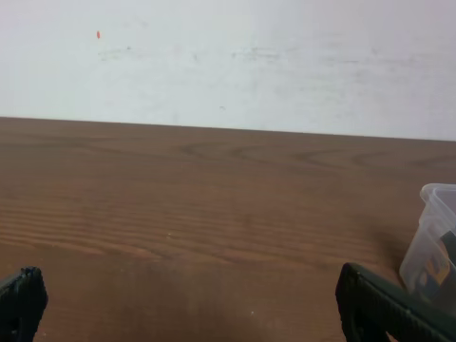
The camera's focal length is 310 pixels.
How far should I advance the hand so its fingertips are level with the container at (442, 272)? No need to be exact.
116 mm forward.
Do I correct left or right to get aligned with the container at (442, 272)?
For the container at (442, 272), it's right.
